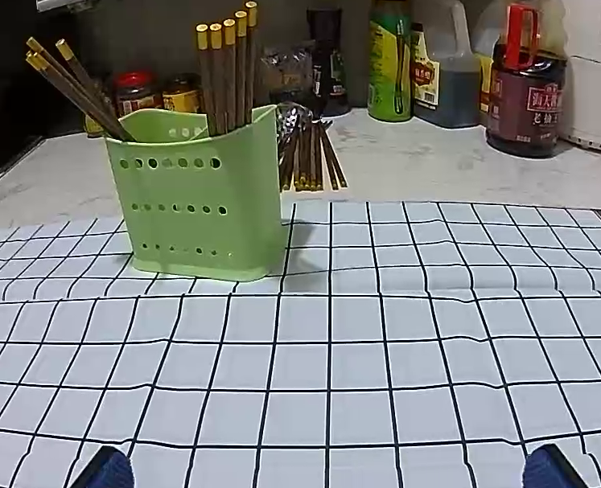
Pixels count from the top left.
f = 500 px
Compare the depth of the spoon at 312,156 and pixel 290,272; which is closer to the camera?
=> Pixel 290,272
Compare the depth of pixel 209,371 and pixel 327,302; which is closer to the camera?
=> Pixel 209,371
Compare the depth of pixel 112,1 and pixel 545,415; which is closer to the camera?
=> Pixel 545,415
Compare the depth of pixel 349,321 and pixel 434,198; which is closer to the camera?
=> Pixel 349,321
